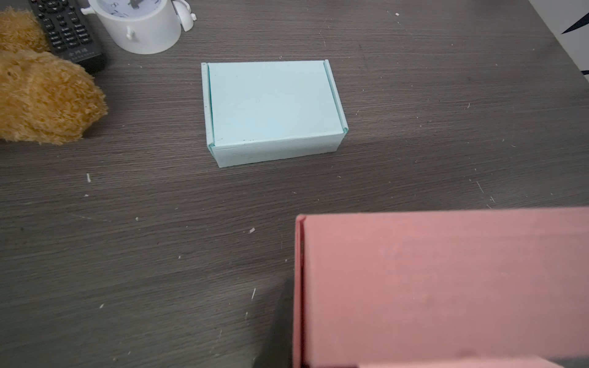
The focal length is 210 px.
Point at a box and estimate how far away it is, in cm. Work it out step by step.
Location: (275, 115)
Endpoints: (205, 115), (340, 104)
Size in the image = √((340 - 205)² + (115 - 104)²) = 135 px
Physical size ≈ 15.3 cm
Depth = focal length × physical size / size in the image = 210 × 15.3 / 135 = 23.8 cm
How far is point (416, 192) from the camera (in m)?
0.272
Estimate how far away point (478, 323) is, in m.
0.053
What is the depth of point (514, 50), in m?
0.420
